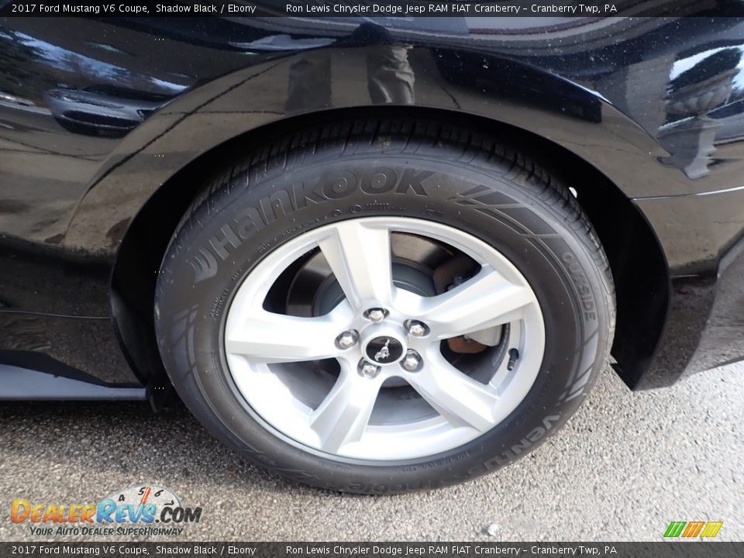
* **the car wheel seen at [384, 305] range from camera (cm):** 130.5
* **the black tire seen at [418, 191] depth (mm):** 1196
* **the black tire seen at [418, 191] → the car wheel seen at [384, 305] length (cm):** 20.3
